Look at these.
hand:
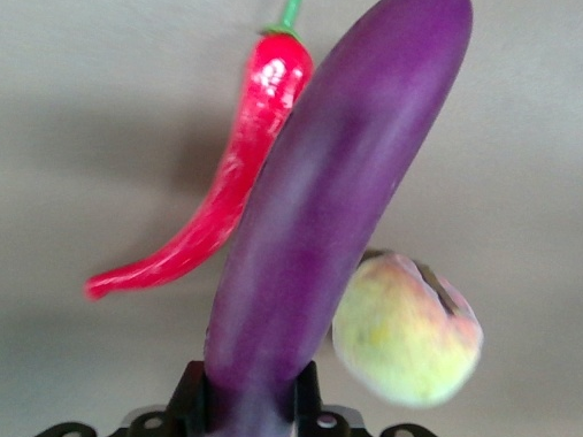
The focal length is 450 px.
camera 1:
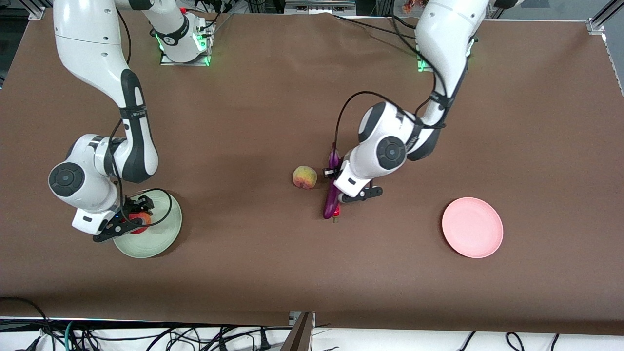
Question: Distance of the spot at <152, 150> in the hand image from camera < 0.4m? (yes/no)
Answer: Yes

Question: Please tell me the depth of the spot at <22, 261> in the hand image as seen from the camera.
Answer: Roughly 0.21m

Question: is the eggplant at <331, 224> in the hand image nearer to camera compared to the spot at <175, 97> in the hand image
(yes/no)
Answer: Yes

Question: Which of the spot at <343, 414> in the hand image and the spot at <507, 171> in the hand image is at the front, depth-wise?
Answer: The spot at <343, 414> in the hand image

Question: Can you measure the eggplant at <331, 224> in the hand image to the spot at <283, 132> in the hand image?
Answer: Roughly 0.03m

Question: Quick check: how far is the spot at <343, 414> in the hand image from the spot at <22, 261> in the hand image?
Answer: Roughly 0.17m

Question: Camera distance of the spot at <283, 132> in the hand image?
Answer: Roughly 0.12m

